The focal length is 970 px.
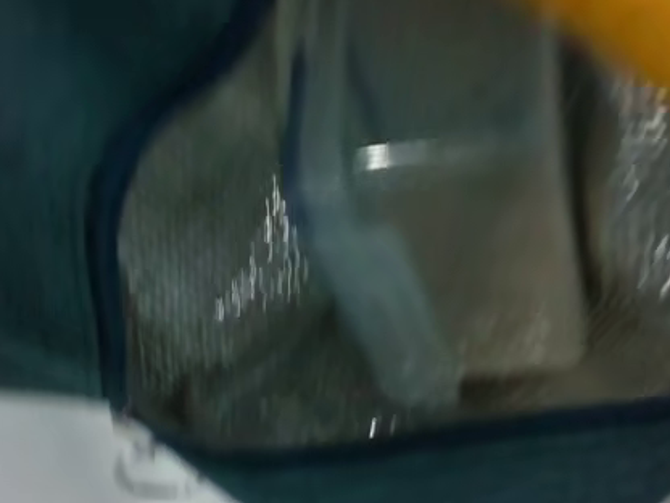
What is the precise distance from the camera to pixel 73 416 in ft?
1.329

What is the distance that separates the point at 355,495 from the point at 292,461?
0.64 inches

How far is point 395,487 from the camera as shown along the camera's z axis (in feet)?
0.705

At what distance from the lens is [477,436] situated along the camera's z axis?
0.673 feet

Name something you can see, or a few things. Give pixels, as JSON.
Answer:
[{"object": "clear lunch box", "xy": [440, 270]}]

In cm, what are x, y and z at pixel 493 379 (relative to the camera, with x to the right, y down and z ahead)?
(5.2, 4.2, 31.9)

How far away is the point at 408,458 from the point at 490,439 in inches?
0.73

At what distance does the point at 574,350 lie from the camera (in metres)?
0.313

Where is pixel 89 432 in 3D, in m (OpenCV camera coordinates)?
(-0.100, 0.074, 0.399)

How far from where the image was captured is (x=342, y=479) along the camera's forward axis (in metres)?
0.216

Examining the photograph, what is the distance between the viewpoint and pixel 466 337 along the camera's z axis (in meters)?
0.322

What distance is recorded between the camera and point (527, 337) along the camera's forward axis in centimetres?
31.7

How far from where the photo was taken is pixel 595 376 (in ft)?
1.012
